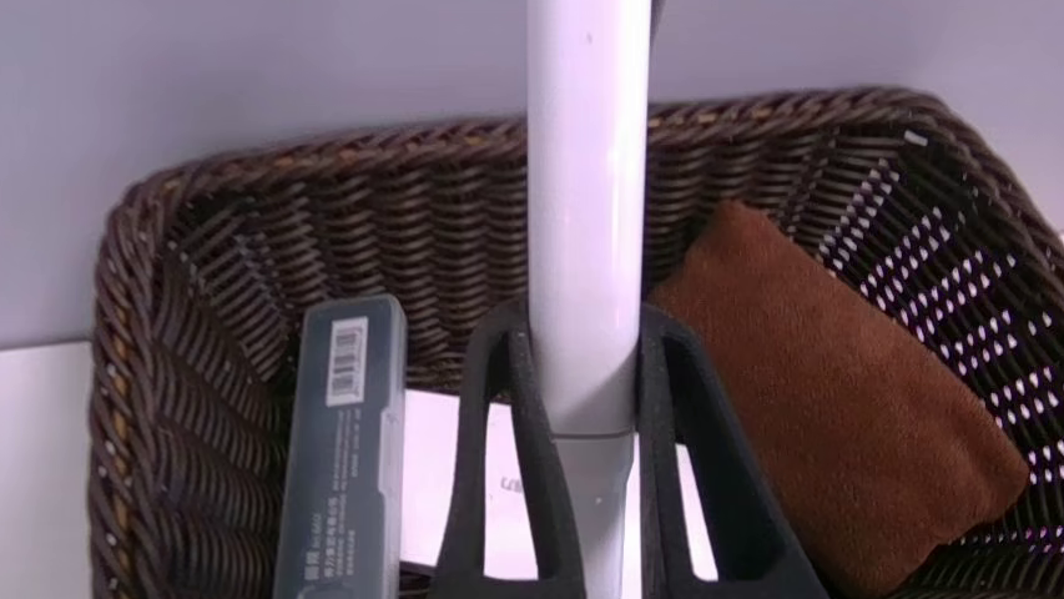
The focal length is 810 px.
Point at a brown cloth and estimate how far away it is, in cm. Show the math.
Position in the image: (832, 404)
Opposite edges: (713, 214), (942, 545)
Apparent size = sqrt((942 - 713)^2 + (545 - 214)^2) = 402 px
True size ≈ 13.1 cm
Distance = focal length * true size / apparent size = 810 * 13.1 / 402 = 26.4 cm
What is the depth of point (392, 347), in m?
0.275
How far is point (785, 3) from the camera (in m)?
0.252
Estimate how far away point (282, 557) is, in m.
0.237
